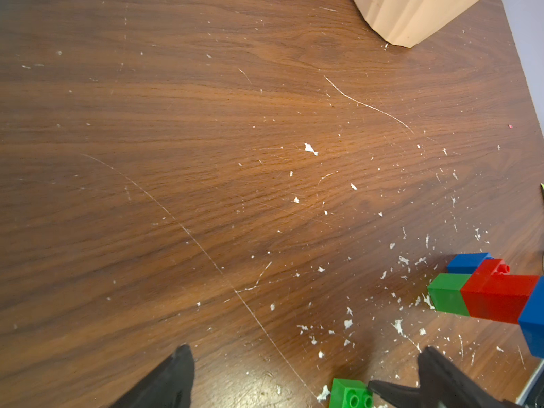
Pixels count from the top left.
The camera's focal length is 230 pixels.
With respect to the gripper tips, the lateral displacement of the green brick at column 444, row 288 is 0.16 meters right.
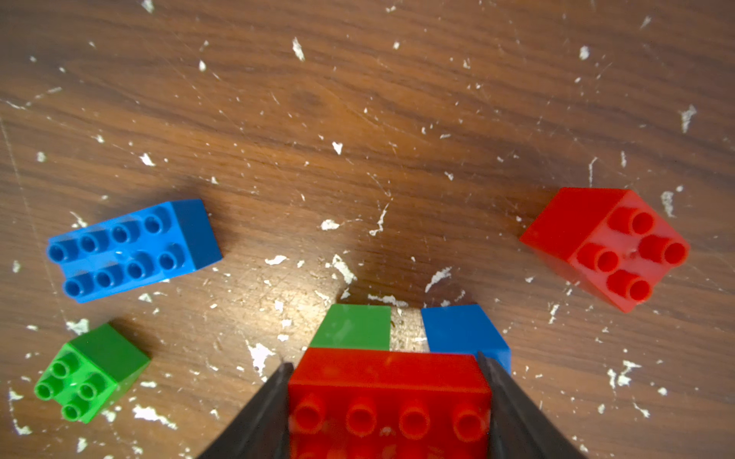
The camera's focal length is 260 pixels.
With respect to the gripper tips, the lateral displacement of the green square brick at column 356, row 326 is 0.01 meters left.
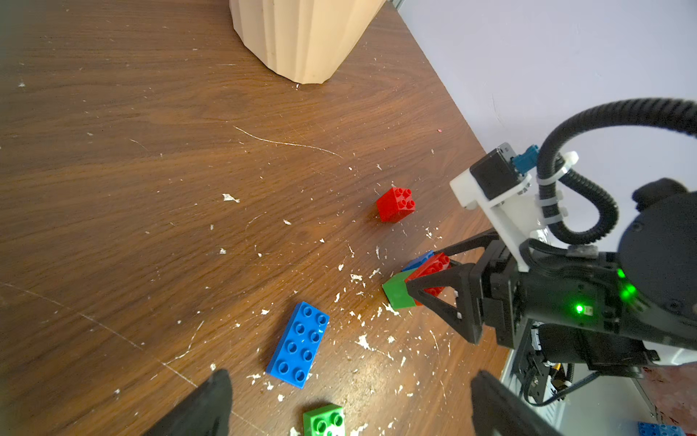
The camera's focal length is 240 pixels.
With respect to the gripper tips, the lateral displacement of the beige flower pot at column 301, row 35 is 0.05 meters left.
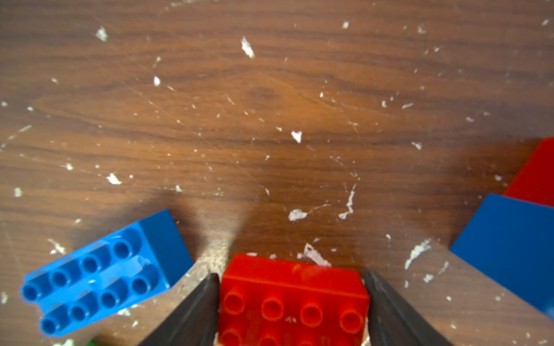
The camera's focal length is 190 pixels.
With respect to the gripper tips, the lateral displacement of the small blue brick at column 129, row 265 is 0.07 meters left.
